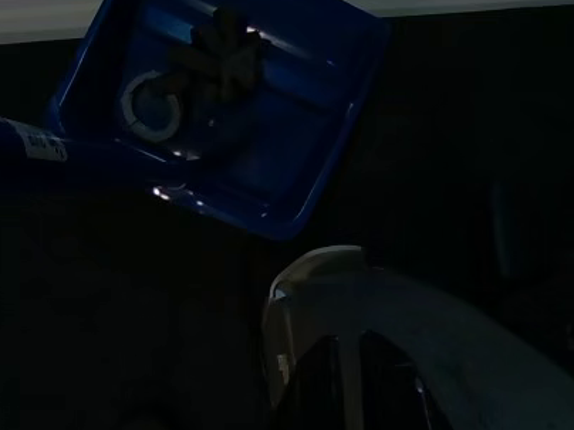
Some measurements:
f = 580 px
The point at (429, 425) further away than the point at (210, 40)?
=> No
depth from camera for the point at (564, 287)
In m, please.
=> 0.39 meters
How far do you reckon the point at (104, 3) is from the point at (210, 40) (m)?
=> 0.08 meters
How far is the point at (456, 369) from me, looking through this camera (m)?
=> 0.12 meters
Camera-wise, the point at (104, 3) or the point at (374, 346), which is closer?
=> The point at (374, 346)
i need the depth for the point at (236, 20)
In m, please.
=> 0.41 meters
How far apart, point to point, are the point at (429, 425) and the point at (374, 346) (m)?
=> 0.02 meters
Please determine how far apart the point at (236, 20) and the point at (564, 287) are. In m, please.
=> 0.29 meters
